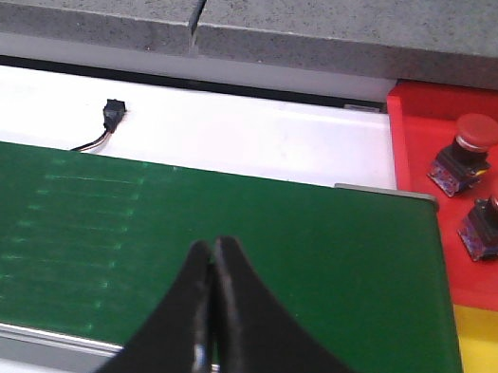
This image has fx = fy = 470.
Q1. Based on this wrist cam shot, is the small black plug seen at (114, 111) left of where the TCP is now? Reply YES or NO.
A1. YES

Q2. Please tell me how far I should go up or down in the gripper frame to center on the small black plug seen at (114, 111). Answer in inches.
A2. Move the gripper 2.9 in down.

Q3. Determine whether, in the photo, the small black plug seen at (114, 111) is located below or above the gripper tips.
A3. The small black plug seen at (114, 111) appears above the gripper tips in the photo.

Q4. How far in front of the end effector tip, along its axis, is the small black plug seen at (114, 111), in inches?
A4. Still 15.8 in.

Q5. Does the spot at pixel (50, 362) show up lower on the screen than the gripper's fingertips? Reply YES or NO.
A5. YES.

